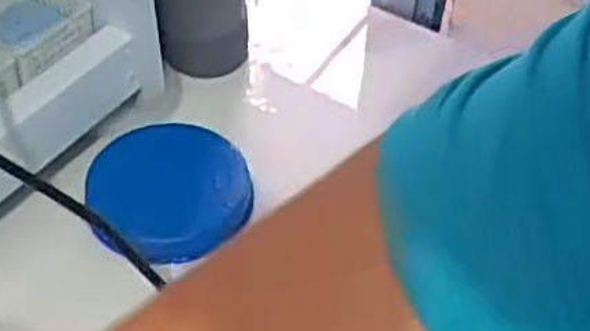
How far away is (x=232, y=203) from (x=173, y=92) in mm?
137

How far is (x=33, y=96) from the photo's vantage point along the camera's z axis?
0.628 metres

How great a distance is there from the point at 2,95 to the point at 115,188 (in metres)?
0.101

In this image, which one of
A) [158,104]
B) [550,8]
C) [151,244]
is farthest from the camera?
[550,8]

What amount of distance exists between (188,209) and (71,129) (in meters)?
0.108

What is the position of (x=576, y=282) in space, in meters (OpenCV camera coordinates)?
(0.078, 0.032, 0.247)

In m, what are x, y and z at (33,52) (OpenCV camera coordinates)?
(-0.188, -0.081, 0.656)

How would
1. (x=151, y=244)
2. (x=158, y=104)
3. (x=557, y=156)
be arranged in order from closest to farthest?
(x=557, y=156)
(x=151, y=244)
(x=158, y=104)

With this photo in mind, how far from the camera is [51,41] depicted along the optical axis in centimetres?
66.1

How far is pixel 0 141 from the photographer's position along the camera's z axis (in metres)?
0.610

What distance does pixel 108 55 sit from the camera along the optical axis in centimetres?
66.2

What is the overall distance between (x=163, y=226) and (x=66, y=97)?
11.4 cm

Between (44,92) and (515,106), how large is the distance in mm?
438

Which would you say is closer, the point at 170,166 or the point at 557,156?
the point at 557,156

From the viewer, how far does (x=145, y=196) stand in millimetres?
647

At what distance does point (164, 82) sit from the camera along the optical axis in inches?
28.89

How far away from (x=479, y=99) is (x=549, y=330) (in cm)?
7.2

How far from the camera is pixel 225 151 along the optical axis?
2.242 feet

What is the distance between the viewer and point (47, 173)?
0.665 meters

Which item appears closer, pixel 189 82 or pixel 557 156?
pixel 557 156

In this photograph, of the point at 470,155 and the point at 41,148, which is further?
the point at 41,148

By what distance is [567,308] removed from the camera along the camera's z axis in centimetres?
24.8

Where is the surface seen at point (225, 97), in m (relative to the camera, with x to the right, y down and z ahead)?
(-0.058, -0.056, 0.756)
